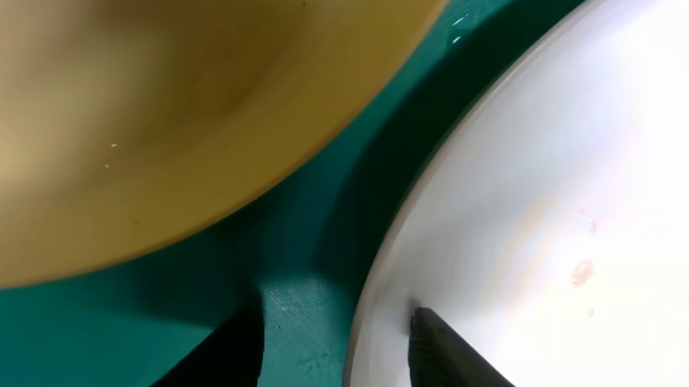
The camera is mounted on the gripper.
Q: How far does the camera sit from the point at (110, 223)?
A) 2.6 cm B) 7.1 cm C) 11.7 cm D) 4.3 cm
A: B) 7.1 cm
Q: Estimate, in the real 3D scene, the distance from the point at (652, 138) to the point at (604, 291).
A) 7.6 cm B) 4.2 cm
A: B) 4.2 cm
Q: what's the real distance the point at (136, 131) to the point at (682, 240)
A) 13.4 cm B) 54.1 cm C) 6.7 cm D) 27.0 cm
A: A) 13.4 cm
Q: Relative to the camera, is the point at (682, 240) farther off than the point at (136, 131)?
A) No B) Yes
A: B) Yes
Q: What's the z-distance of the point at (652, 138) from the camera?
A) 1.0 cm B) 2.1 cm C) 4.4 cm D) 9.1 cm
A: D) 9.1 cm
